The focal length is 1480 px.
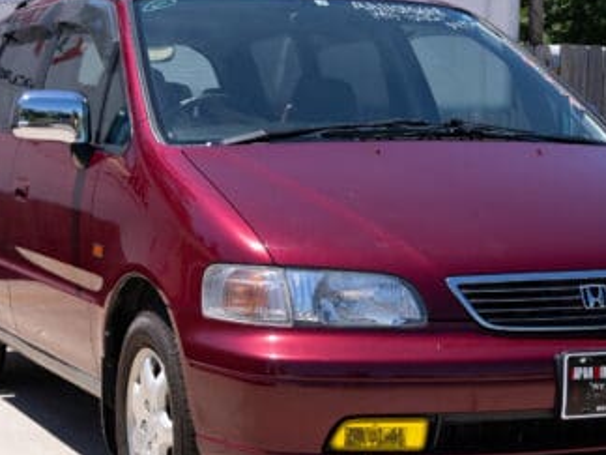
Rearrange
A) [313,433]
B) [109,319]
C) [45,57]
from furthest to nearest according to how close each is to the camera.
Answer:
[45,57], [109,319], [313,433]

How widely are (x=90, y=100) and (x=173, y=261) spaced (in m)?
1.27

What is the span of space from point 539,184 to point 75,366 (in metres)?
1.80

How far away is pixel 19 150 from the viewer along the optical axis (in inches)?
232

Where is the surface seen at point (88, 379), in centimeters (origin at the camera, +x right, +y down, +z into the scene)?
(-73, 52, 508)

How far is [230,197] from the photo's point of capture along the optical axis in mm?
4229

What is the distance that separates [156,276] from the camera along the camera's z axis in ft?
14.2

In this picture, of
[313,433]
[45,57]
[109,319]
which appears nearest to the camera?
[313,433]

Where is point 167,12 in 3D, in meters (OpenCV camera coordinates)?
(-0.48, -0.76, 5.28)

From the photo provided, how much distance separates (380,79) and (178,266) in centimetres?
137

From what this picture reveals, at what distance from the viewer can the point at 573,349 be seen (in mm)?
3931

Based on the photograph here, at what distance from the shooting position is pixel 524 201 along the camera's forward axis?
4.35m

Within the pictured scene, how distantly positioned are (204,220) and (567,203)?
1080mm

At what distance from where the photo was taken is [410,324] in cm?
392

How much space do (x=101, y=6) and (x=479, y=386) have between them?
2403mm

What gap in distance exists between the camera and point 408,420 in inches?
152

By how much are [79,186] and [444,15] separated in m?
1.69

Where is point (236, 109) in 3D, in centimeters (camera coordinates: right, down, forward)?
(-22, -39, 488)

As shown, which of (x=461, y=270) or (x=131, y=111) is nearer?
(x=461, y=270)

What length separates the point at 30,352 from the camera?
5.87 meters

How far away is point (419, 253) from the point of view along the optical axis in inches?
158

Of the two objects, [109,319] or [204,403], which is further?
[109,319]

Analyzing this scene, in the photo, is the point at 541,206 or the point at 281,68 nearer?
the point at 541,206
